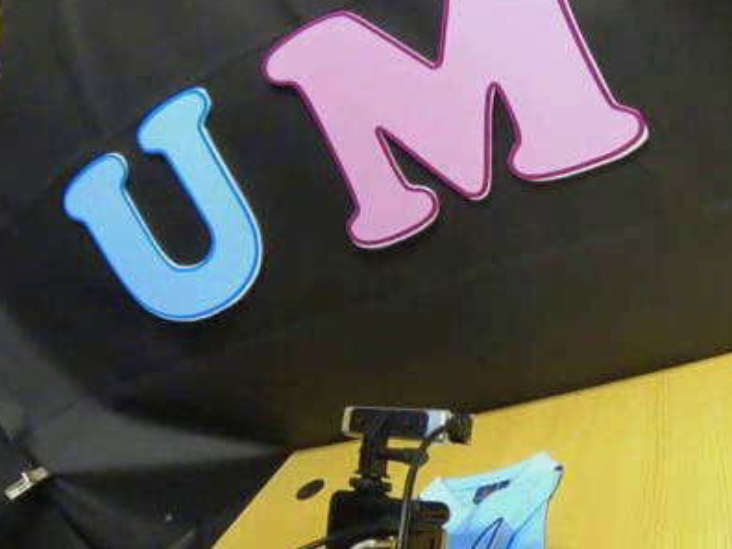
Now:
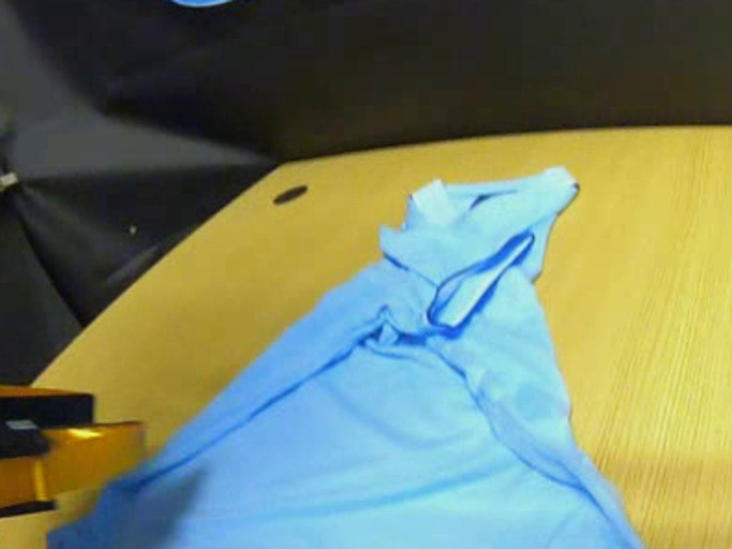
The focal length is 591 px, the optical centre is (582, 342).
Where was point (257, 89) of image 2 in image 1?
[256, 387]
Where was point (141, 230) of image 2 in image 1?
[176, 518]
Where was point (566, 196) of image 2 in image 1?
[553, 481]
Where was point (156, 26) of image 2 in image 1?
[143, 335]
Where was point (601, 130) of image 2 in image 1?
[570, 388]
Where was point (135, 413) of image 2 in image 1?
out of view
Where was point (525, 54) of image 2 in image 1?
[485, 337]
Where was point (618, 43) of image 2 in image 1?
[562, 313]
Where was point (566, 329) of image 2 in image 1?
out of view
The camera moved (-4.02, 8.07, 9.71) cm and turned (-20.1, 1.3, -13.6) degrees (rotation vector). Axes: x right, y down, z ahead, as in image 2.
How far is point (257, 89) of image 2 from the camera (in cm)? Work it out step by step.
In image 1: (256, 387)
Lens distortion: too large to triangulate
Depth ≈ 67.8 cm
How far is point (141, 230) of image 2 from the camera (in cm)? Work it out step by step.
In image 1: (176, 518)
Lens distortion: too large to triangulate
Depth ≈ 82.1 cm
